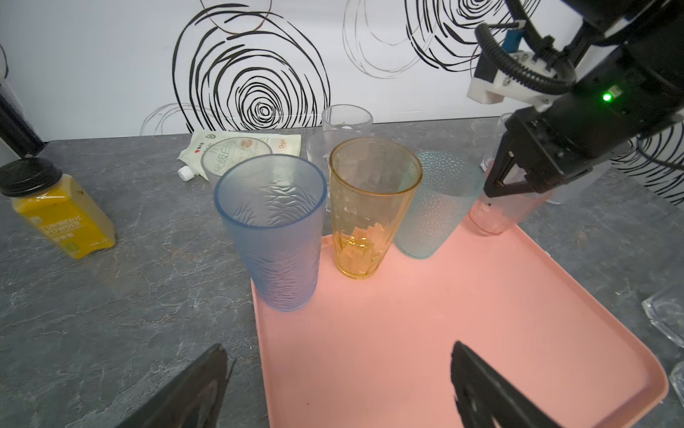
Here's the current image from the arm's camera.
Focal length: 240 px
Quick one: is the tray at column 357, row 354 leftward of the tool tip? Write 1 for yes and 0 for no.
0

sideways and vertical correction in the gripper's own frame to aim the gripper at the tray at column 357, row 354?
You'd move 0.8 inches right and 5.3 inches down.

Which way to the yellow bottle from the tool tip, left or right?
Left, as far as I can tell.

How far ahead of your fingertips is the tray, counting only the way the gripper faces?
That'd be 3.8 inches.

